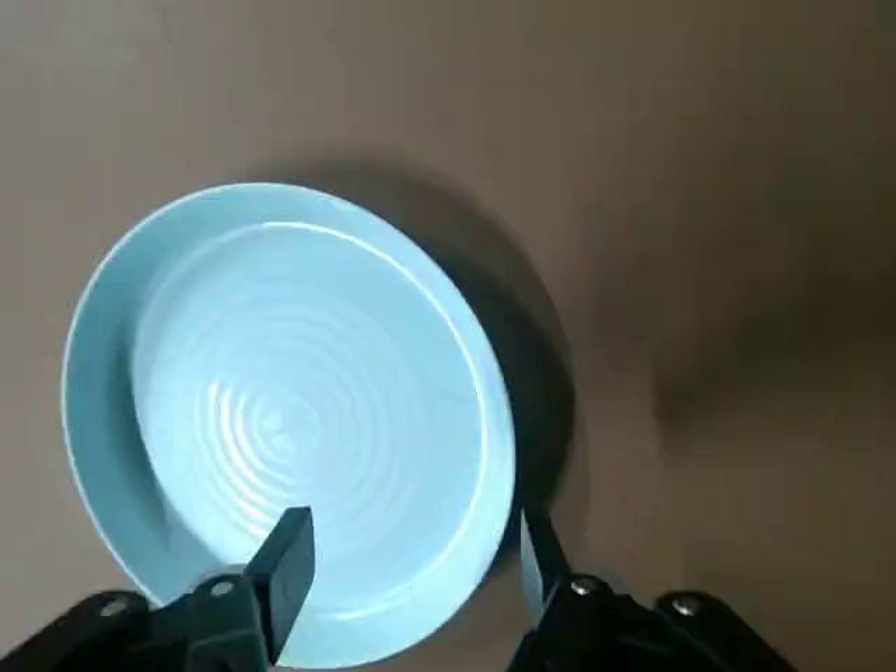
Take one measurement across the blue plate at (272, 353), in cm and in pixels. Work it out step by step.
True size: about 17.9 cm
Edge pixels: (74, 316), (505, 524)
Apparent size = sqrt((505 - 74)^2 + (524 - 316)^2) = 479 px
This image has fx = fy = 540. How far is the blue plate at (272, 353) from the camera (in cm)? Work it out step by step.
Distance = focal length * true size / apparent size = 540 * 17.9 / 479 = 20.2 cm
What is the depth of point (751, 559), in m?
0.184
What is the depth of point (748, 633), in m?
0.091
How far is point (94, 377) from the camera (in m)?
0.214
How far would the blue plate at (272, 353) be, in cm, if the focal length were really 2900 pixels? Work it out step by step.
Distance = focal length * true size / apparent size = 2900 * 17.9 / 479 = 108.4 cm
